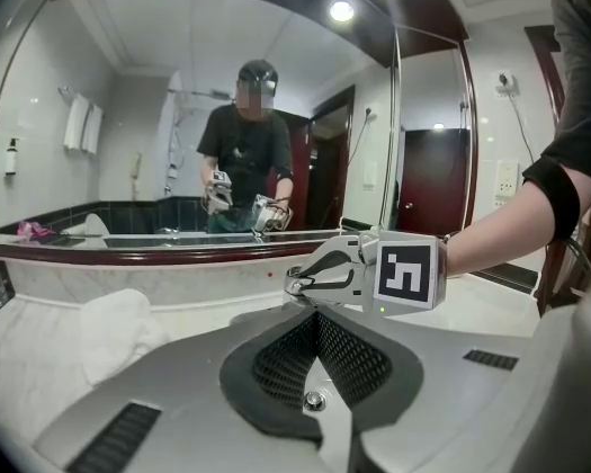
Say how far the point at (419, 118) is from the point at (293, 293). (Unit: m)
I'd say 2.127 m.

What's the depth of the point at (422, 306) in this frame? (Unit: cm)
Roughly 11.9 cm.

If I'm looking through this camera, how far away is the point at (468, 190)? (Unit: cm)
Roughly 48.2 cm.

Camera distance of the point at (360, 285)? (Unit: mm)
It's 200 mm away.

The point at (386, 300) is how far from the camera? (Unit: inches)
Roughly 5.8 in.

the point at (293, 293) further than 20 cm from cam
Yep

